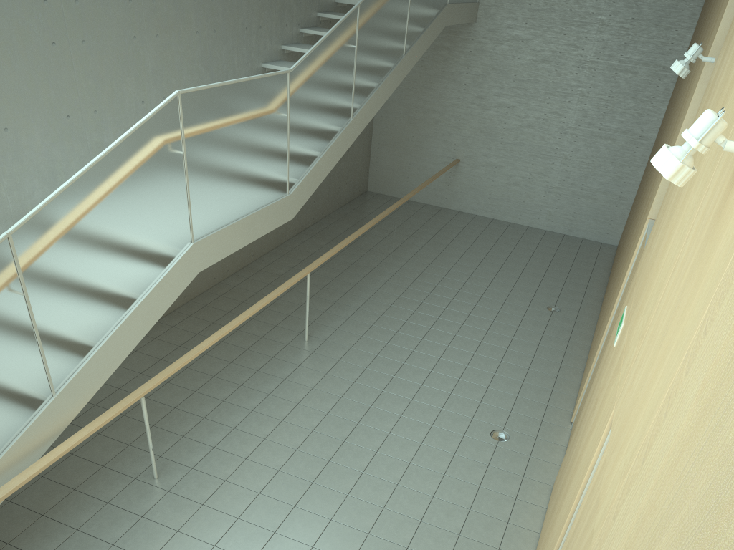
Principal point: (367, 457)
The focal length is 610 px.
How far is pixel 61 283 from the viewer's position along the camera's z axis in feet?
11.9

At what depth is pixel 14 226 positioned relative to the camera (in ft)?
10.6

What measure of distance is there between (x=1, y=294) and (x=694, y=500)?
3509 mm

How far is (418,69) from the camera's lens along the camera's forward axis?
33.3 ft

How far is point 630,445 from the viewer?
1.87m

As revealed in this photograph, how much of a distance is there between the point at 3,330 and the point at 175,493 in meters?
1.88

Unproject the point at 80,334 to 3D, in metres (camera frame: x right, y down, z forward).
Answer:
(-1.83, -0.78, 3.90)

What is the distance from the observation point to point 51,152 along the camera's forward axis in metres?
5.05

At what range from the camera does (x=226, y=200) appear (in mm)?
4903

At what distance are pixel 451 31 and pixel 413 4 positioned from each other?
305cm

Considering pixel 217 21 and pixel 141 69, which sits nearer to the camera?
pixel 141 69

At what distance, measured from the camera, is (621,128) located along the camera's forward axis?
953cm

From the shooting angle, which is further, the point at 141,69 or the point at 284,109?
the point at 141,69

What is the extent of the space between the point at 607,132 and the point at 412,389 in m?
6.41

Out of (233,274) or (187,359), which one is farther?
(233,274)

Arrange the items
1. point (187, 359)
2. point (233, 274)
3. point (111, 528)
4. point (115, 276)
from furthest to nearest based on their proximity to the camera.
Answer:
point (233, 274) > point (187, 359) > point (111, 528) > point (115, 276)

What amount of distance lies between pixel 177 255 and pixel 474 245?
648 centimetres

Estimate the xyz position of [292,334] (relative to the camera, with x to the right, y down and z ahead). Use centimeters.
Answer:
(-87, -142, 705)

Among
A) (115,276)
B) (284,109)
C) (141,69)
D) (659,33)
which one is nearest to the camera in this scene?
(115,276)

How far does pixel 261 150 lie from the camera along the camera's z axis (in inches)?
203

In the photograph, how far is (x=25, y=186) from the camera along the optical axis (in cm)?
493

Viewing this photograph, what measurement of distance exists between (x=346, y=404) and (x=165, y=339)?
2.27 m

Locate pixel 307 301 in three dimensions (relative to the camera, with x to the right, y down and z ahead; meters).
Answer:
(-0.65, -1.70, 6.67)
